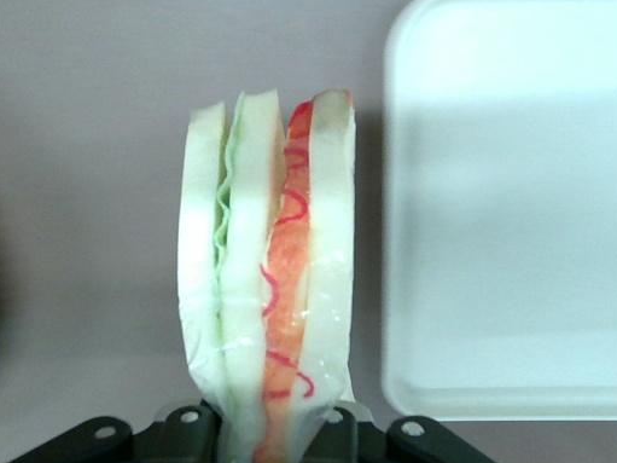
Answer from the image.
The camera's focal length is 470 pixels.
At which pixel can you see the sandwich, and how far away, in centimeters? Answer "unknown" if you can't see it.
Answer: column 267, row 306, 12.4 cm
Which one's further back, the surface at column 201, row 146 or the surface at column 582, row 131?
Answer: The surface at column 582, row 131
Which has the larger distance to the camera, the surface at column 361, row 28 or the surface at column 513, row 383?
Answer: The surface at column 513, row 383
